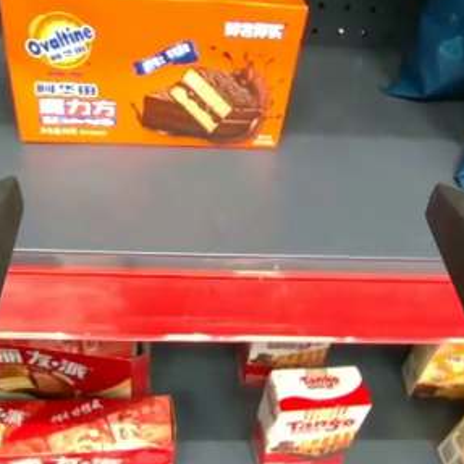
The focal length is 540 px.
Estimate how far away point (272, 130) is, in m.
0.35
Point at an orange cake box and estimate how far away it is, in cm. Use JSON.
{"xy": [152, 59], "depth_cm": 31.2}
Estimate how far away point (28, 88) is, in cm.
31.9
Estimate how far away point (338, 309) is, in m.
0.30
